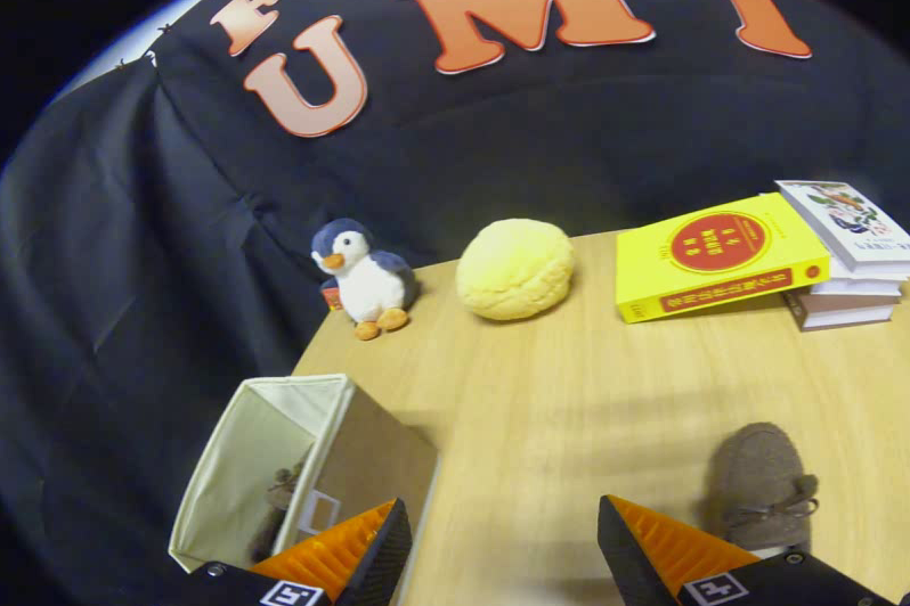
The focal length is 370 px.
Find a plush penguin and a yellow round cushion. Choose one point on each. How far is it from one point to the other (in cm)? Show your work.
Plush penguin: at (360, 277), depth ≈ 57.1 cm
Yellow round cushion: at (514, 268), depth ≈ 45.4 cm
Gap across the image ≈ 24.9 cm
Depth gap = 57.1 - 45.4 = 11.7 cm
Straight-line distance = sqrt(gap across the image^2 + depth gap^2) = sqrt(24.9^2 + 11.7^2) = 27.5 cm
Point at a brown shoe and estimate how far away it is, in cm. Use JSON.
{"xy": [763, 482], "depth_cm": 21.3}
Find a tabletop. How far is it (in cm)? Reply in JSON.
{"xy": [560, 408], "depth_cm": 40.2}
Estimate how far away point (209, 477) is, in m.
0.293
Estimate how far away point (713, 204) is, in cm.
54.1
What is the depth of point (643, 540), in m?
0.102
